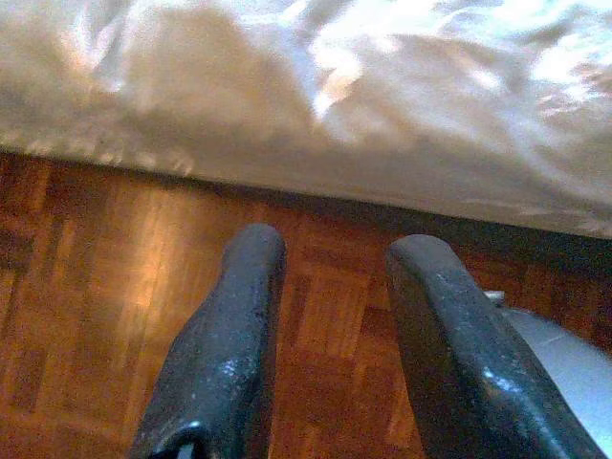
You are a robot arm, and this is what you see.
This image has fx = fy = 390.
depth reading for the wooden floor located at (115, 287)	28.4 in
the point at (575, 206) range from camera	10.1 in
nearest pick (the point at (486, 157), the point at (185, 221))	the point at (486, 157)
